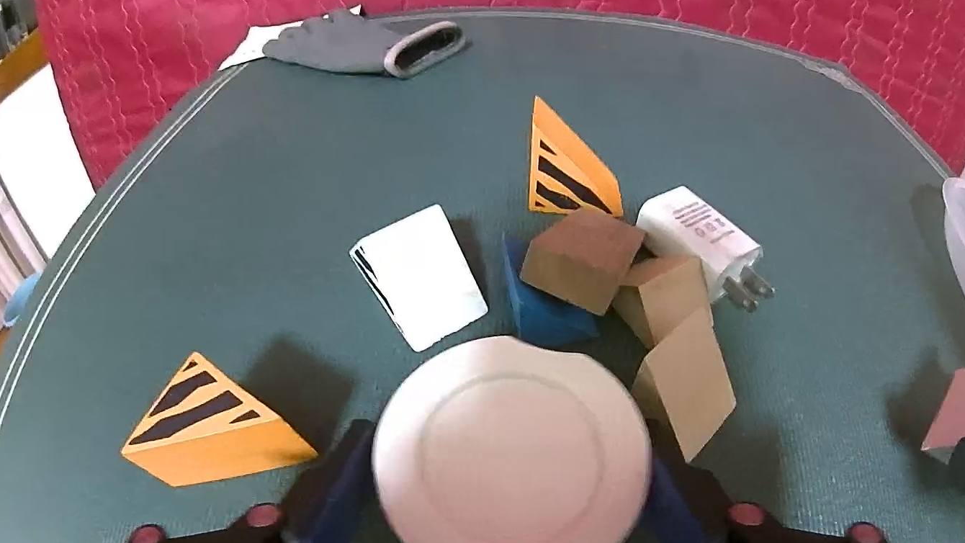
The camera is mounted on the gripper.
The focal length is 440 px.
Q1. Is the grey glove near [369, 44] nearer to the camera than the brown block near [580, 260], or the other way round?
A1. The brown block is closer.

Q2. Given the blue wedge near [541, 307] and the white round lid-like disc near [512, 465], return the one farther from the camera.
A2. The blue wedge is further.

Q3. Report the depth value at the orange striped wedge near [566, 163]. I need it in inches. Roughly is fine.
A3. Maybe 7in.

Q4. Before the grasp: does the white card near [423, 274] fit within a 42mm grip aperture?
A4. Yes.

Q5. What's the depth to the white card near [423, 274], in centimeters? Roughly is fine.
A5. 14cm from the camera.

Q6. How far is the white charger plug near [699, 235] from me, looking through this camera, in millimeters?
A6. Around 149mm.

